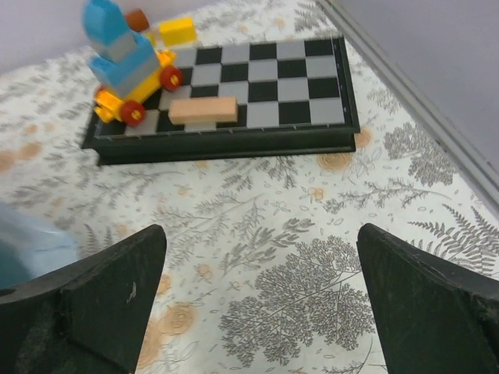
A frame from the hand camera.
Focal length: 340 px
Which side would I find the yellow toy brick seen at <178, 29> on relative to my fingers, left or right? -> left
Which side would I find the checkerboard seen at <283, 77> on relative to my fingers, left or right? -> right
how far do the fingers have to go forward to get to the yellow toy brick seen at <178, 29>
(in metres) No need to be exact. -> about 0.42 metres
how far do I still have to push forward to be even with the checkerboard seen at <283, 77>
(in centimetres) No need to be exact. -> about 28 centimetres
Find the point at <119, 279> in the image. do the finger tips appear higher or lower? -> higher
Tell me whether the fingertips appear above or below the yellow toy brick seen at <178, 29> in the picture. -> below
